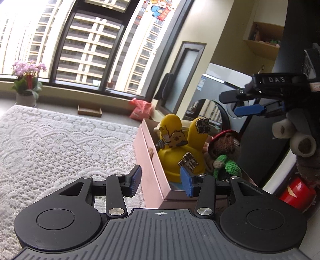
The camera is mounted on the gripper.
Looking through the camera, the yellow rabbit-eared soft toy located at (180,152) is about 22.8 centimetres away.
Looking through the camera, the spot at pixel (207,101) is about 113.9 centimetres away.
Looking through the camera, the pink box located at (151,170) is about 21.0 centimetres away.
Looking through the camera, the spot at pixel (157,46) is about 182.4 centimetres away.
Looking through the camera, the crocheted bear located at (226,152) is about 24.1 centimetres away.
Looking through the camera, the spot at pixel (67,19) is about 106.6 centimetres away.
